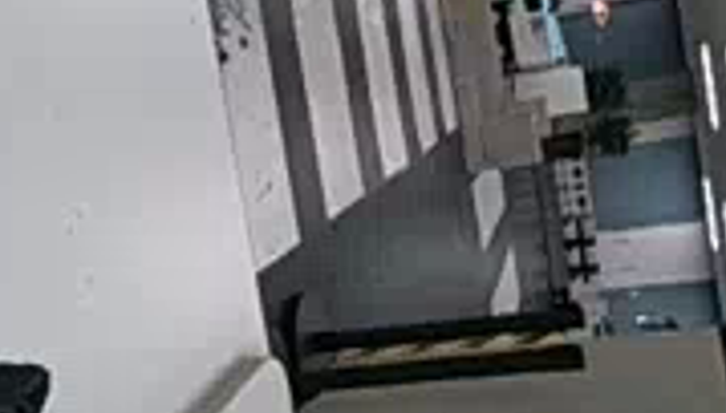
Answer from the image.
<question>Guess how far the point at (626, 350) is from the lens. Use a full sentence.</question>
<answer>In camera coordinates, the point at (626, 350) has a depth of 2.74 meters.</answer>
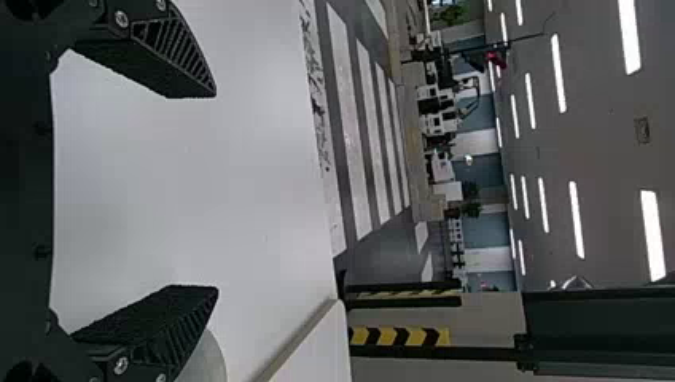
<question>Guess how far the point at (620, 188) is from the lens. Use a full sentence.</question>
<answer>In camera coordinates, the point at (620, 188) has a depth of 3.93 meters.</answer>
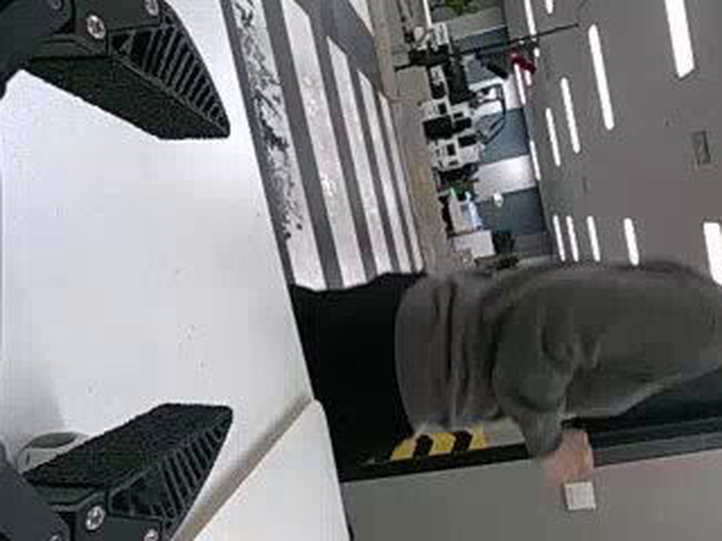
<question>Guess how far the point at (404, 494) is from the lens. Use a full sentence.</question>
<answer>In camera coordinates, the point at (404, 494) has a depth of 2.35 meters.</answer>
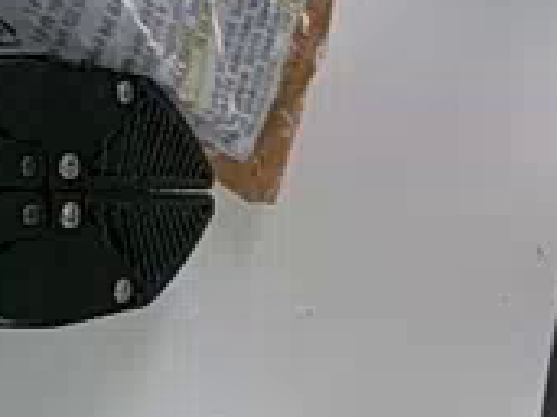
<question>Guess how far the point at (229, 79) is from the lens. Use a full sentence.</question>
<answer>In camera coordinates, the point at (229, 79) has a depth of 0.22 meters.</answer>
